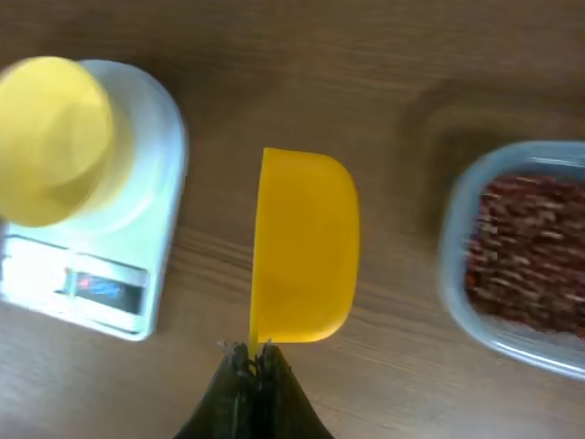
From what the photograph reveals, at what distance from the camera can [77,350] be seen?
0.34m

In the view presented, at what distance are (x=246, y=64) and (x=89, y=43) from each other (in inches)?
6.23

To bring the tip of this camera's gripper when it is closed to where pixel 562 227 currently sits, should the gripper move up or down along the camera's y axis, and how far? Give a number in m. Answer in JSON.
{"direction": "up", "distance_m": 0.030}

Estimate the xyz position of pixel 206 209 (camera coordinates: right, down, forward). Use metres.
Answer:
(-0.072, -0.009, 0.326)

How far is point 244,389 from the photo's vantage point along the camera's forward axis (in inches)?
2.82

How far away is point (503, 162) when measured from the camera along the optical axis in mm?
224

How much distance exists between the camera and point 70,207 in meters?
0.29

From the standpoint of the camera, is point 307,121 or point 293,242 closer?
point 293,242

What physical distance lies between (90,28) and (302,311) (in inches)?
14.87

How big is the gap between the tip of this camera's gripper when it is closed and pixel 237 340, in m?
0.23

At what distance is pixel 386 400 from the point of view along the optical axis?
29.5 cm

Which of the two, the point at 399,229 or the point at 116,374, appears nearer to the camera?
the point at 399,229

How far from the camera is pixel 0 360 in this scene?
349mm

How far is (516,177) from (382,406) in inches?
7.20

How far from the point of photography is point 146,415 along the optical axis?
12.73 inches

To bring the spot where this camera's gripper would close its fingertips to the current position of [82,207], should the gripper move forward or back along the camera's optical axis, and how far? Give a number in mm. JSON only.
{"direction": "forward", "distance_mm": 160}

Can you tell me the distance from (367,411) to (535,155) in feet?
0.68

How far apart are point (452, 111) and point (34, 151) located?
12.79 inches

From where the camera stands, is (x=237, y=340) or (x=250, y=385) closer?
(x=250, y=385)

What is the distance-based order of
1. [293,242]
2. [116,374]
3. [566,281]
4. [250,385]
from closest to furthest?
1. [250,385]
2. [293,242]
3. [566,281]
4. [116,374]

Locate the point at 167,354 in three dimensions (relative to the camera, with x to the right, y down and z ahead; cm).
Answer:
(-10.5, 11.3, 32.4)

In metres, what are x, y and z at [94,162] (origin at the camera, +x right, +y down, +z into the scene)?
(-0.156, -0.045, 0.300)

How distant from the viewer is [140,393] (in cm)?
32.5

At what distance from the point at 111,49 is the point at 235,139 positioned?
152 mm

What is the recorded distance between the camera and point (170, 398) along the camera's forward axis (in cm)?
32.1

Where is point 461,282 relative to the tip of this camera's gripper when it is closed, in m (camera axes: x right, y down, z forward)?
(0.100, 0.000, 0.130)

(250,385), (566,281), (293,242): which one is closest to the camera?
(250,385)
